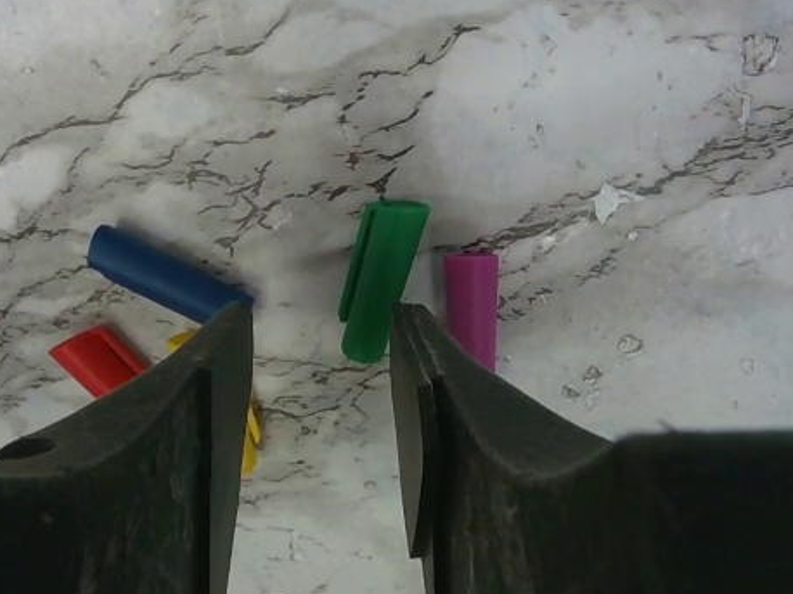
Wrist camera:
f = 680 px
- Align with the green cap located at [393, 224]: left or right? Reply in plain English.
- Should be right.
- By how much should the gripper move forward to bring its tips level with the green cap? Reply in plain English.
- It's 20 mm.
